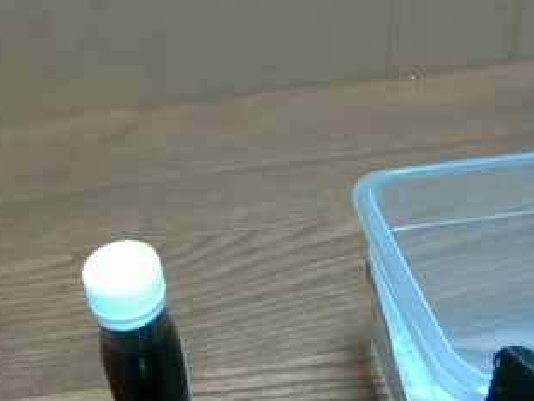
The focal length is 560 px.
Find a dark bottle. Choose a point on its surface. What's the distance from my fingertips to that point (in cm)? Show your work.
Where the fingertips would meet: pixel (217, 365), depth ≈ 9.5 cm
Dark bottle: pixel (124, 269), depth ≈ 20.8 cm
Forward = object depth - fingertip depth = 20.8 - 9.5 = 11.3 cm
Right of the fingertips ≈ -3.6 cm
Down from the fingertips ≈ 0.4 cm
Total distance = √(forward² + right² + down²) = √(11.3² + (-3.6)² + 0.4²) = 11.9 cm
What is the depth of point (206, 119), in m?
0.581
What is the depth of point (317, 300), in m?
0.339
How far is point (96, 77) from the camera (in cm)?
60.3
